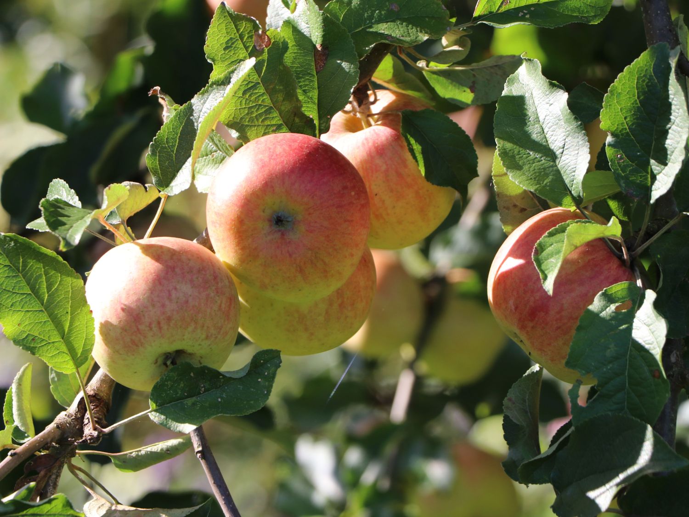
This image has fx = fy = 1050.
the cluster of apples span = 16.7 cm
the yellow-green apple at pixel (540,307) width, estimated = 7.1 cm
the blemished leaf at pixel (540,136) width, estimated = 3.9 cm
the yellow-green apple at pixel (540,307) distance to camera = 47.6 cm
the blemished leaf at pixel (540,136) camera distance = 47.1 cm
